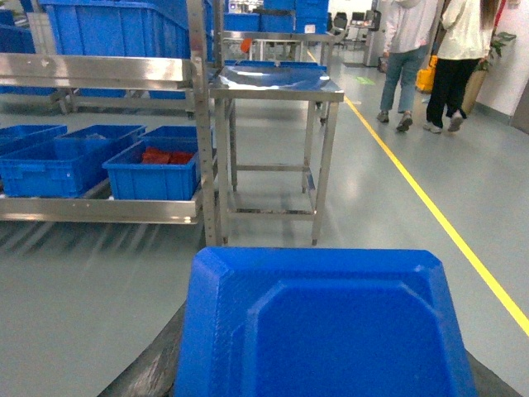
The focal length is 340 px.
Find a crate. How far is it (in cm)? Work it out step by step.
Pixel: (135, 181)
Opposite edges: (104, 167), (198, 169)
Apparent size = sqrt((198 - 104)^2 + (169 - 167)^2) = 94 px
Physical size: about 37.2 cm
Distance from the camera = focal length * physical size / apparent size = 340 * 37.2 / 94 = 134.6 cm
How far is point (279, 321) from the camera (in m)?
0.061
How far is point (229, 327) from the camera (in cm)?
6.3
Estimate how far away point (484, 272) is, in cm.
161.8
